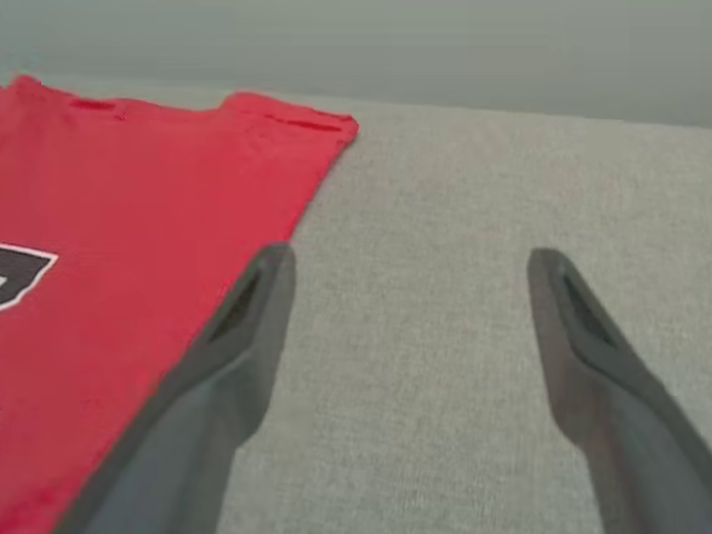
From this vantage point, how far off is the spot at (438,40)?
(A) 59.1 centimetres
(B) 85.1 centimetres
A
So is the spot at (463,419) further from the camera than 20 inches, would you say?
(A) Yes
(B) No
B
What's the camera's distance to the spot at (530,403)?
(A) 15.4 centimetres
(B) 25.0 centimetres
B
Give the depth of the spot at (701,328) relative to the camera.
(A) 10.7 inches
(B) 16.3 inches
A
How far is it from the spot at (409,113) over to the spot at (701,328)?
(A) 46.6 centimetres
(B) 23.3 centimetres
B
